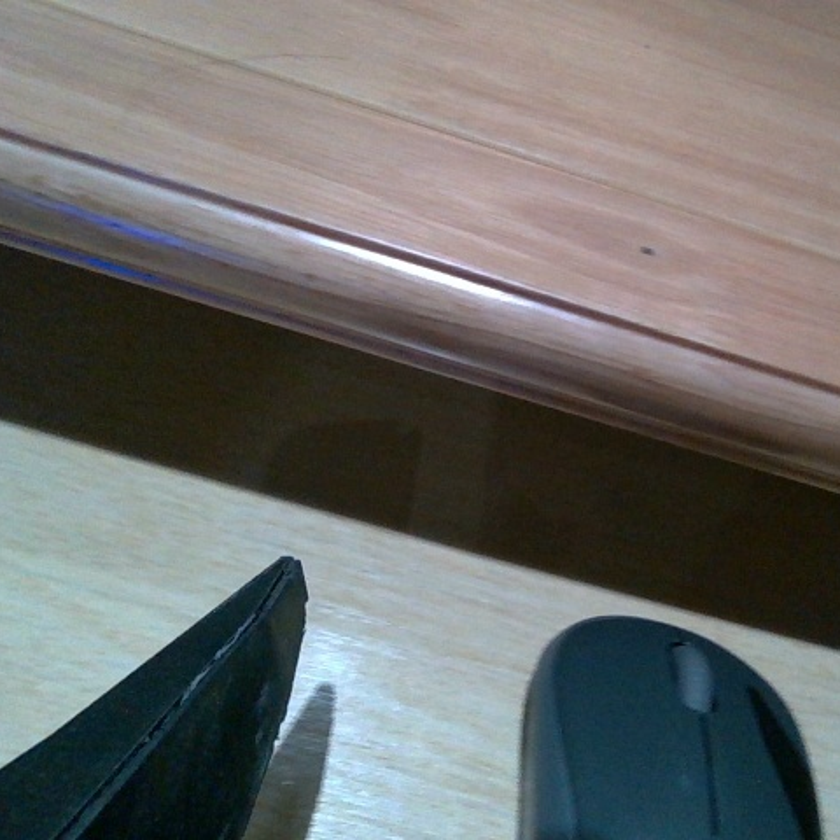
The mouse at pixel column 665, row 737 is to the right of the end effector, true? yes
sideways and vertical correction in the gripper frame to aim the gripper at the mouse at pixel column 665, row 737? 18 mm to the right, then 45 mm down
